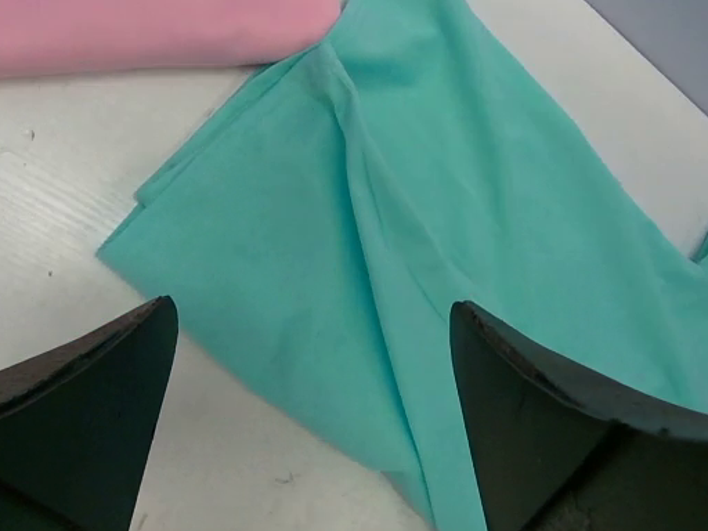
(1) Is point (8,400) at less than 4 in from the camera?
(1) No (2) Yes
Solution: (2)
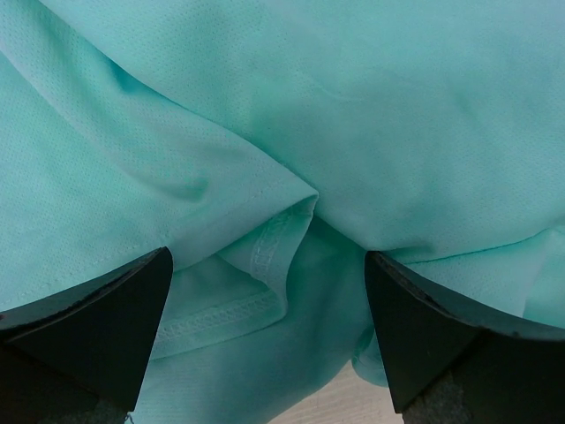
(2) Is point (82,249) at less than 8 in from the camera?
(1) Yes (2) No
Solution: (1)
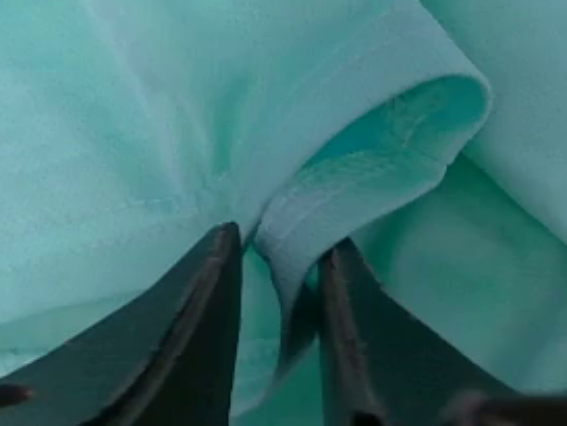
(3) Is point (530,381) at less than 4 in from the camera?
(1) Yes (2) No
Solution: (2)
